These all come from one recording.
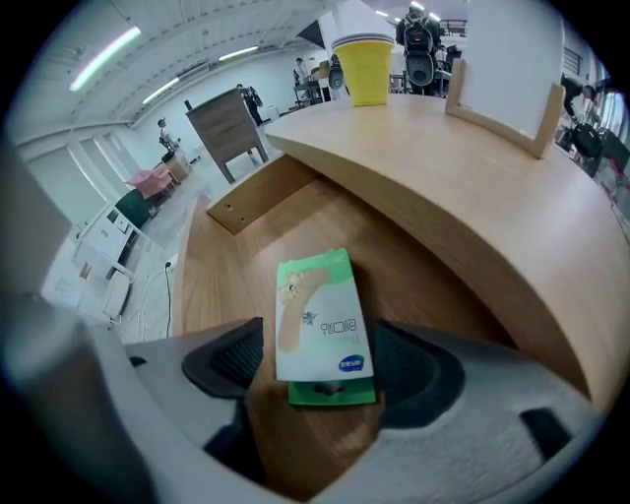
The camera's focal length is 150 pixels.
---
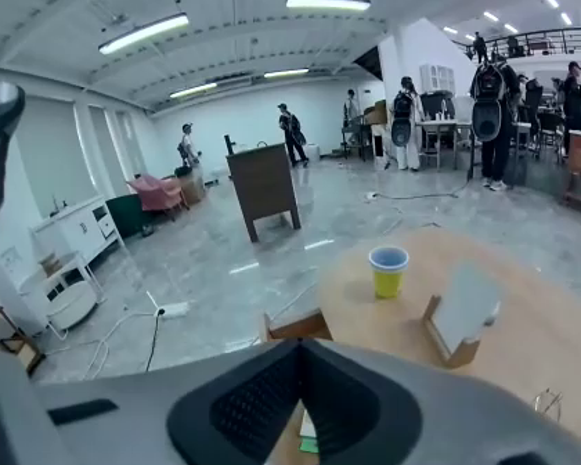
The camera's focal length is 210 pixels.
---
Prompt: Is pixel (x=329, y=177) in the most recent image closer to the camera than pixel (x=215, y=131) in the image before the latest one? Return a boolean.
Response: false

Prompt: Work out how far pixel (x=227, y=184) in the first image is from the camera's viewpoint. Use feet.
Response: 4 ft

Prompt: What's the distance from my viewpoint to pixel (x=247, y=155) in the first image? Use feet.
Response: 6 ft

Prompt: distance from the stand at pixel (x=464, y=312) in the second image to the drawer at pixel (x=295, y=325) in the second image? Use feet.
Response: 1 ft

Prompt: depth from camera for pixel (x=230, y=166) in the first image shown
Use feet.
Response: 6 ft

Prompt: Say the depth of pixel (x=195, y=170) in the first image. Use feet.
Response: 9 ft

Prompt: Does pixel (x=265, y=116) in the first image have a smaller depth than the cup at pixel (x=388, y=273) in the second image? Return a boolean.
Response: false

